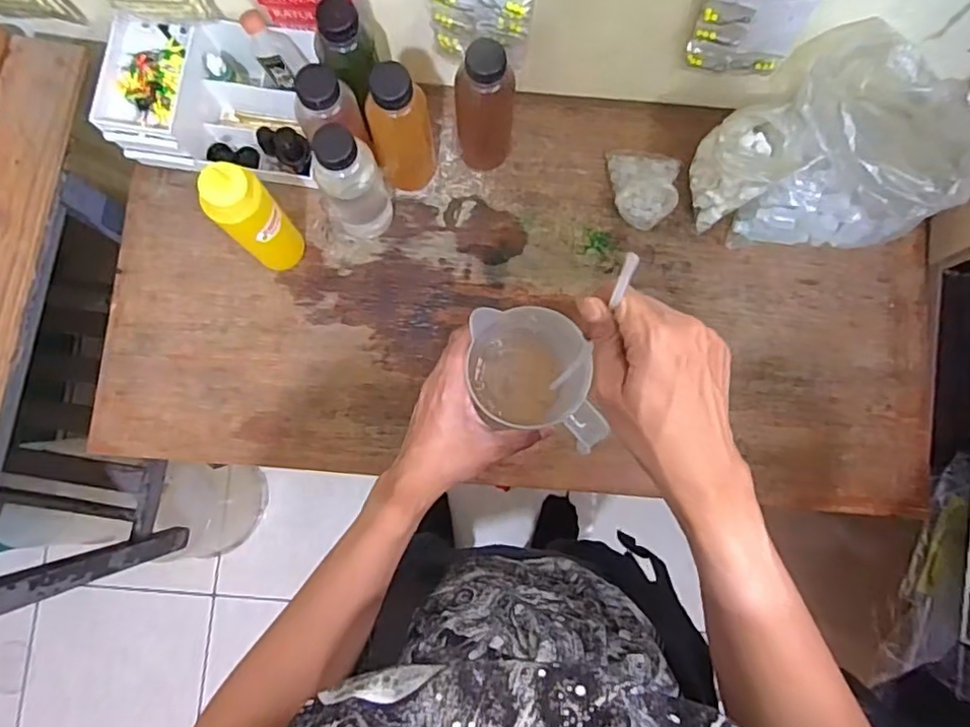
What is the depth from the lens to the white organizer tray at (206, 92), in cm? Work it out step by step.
Opposite edges: (92, 100), (295, 98)
Real size parallel to the image plane ≈ 24.0 cm
Size in the image = √((295 - 92)² + (100 - 98)²) = 203 px
Focal length ≈ 620 px
Distance = focal length · real size / size in the image = 620 · 24.0 / 203 = 73.3 cm
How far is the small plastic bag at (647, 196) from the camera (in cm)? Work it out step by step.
Opposite edges: (643, 154), (643, 230)
Real size parallel to the image plane ≈ 9.5 cm
Size in the image = 230 - 154 = 76 px
Distance = focal length · real size / size in the image = 620 · 9.5 / 76 = 77.5 cm
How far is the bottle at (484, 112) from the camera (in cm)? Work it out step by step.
Opposite edges: (484, 37), (484, 171)
Real size parallel to the image plane ≈ 15.0 cm
Size in the image = 171 - 37 = 134 px
Distance = focal length · real size / size in the image = 620 · 15.0 / 134 = 69.4 cm
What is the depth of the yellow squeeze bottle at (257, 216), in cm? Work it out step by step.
Opposite edges: (201, 170), (302, 258)
Real size parallel to the image plane ≈ 14.3 cm
Size in the image = √((302 - 201)² + (258 - 170)²) = 134 px
Distance = focal length · real size / size in the image = 620 · 14.3 / 134 = 66.2 cm
